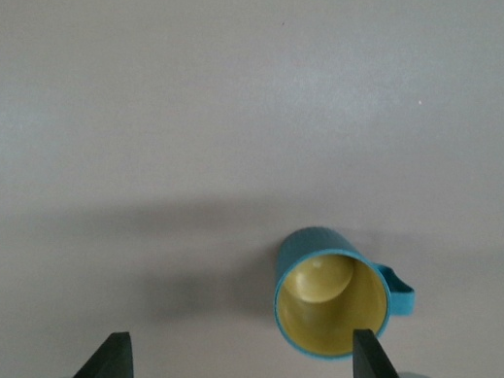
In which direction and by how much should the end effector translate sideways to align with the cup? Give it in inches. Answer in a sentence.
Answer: It's 2.9 in to the right.
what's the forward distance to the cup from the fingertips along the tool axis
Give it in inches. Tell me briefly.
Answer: Looks like 7.3 in.
